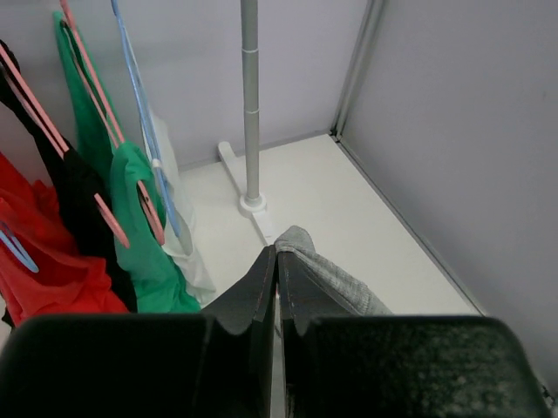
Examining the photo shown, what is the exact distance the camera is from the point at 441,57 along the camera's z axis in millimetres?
609

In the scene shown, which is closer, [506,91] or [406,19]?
[506,91]

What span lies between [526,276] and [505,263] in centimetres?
3.9

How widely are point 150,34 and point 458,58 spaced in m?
0.516

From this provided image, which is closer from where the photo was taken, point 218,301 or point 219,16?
point 218,301

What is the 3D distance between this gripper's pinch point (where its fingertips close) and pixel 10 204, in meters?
0.292

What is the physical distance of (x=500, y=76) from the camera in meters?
0.529

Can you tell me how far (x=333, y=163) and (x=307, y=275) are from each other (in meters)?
0.752

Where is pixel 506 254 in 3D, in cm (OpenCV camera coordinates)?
(40.6, 7.3, 61.1)

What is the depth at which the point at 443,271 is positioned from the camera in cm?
70.7

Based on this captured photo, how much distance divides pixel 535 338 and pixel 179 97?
2.604ft

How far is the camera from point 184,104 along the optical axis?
26.54 inches

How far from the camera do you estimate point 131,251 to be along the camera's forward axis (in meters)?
0.407

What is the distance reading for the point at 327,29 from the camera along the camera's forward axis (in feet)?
2.263

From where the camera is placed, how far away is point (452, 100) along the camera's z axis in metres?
0.616

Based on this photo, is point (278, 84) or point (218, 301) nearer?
point (218, 301)

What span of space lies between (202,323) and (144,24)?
620mm

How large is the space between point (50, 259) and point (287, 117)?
1.972 ft

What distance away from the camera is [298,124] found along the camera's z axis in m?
0.868

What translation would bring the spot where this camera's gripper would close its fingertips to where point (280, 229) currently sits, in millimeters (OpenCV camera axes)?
(0, 14, 552)

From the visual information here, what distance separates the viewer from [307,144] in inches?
34.05

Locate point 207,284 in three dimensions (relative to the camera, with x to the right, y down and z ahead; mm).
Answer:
(-119, 112, 550)

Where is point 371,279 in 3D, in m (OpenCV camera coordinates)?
(0.174, 0.124, 0.657)

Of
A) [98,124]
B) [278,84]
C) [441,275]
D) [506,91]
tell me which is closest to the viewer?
[98,124]

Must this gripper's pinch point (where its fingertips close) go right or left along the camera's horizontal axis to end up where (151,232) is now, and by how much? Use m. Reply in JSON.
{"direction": "left", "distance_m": 0.145}

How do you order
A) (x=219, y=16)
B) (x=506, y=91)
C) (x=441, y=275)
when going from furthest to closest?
(x=441, y=275)
(x=219, y=16)
(x=506, y=91)

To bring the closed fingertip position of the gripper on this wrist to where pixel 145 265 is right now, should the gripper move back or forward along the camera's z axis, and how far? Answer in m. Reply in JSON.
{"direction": "forward", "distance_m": 0.290}
